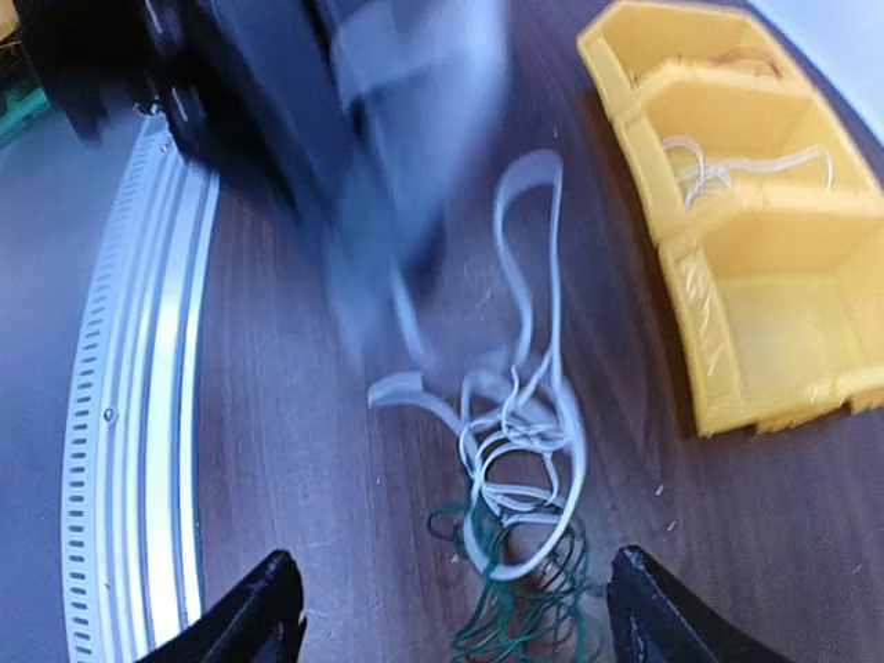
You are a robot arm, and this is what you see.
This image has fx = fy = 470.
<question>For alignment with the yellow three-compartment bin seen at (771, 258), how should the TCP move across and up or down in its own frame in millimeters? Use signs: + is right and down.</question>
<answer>[216, -25]</answer>
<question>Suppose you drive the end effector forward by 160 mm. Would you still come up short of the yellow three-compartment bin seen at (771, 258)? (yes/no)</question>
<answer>Yes</answer>
